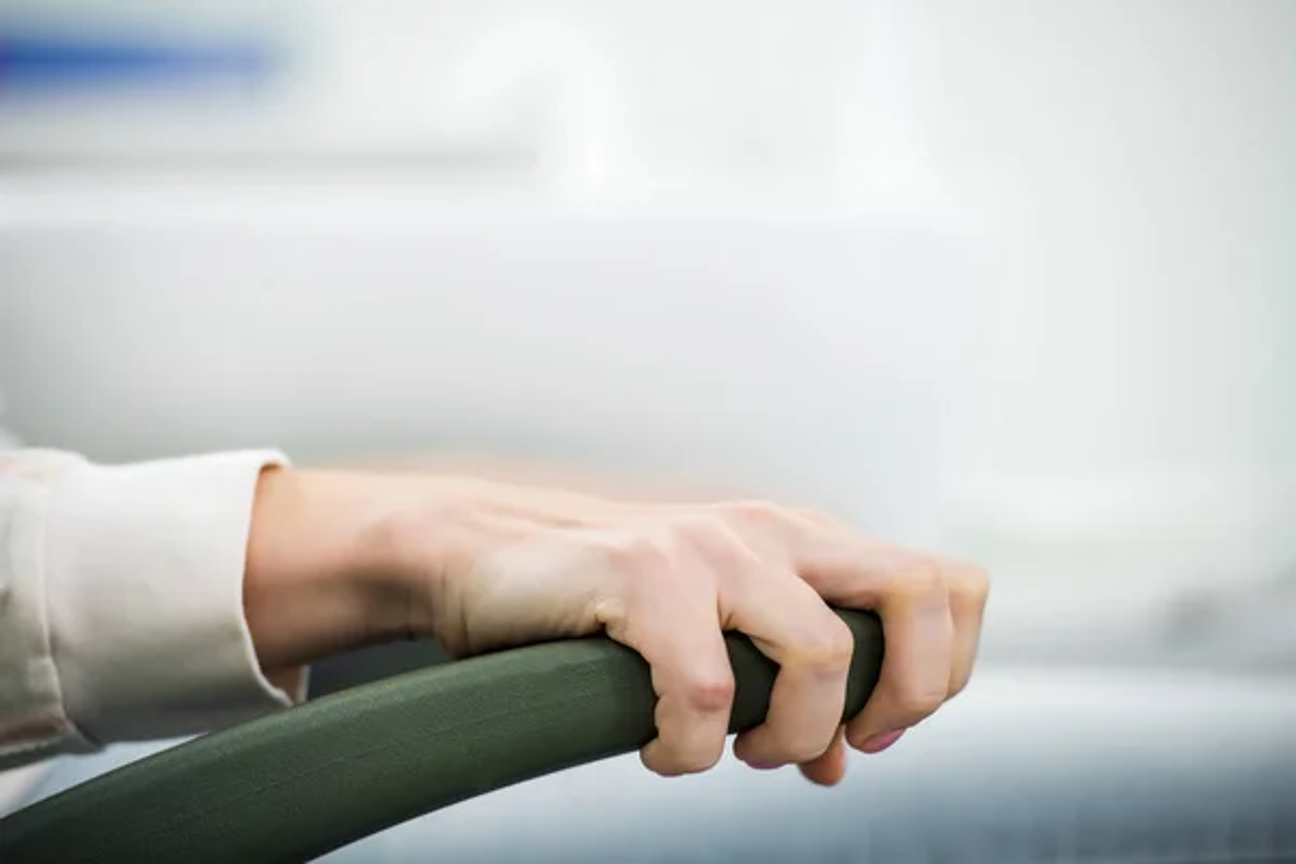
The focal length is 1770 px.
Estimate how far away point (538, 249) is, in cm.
57.4
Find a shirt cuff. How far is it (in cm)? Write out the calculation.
Location: (156, 597)
Edges: (154, 463), (158, 737)
Span in pixels = sqrt((158 - 154)**2 + (737 - 463)**2) = 274 px
Actual span ~ 7.0 cm
Distance from the camera = focal length * actual span / span in pixels = 1770 * 7.0 / 274 = 45.2 cm
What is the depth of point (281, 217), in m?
0.59
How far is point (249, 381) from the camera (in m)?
0.57
